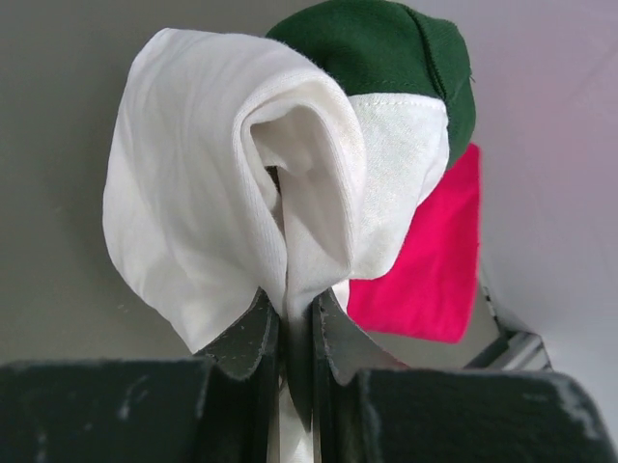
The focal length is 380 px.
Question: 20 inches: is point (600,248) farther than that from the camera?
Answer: No.

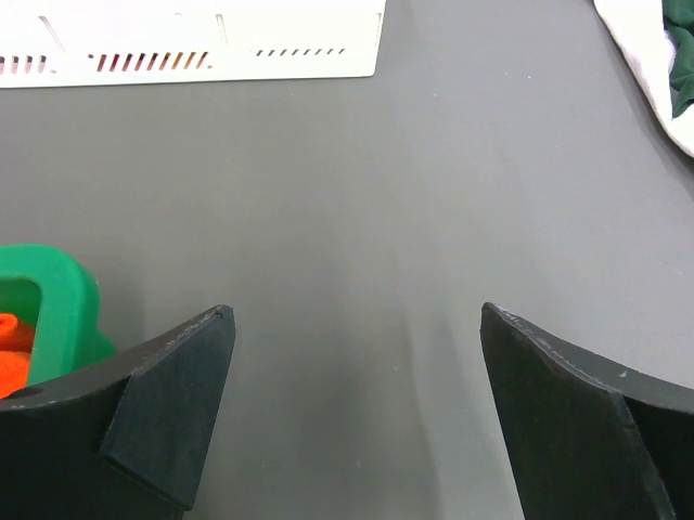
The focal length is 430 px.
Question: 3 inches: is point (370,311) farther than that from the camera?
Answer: Yes.

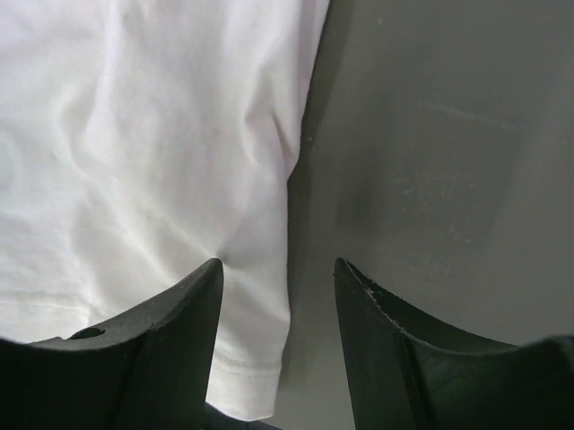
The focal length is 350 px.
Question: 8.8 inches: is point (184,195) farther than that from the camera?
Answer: No.

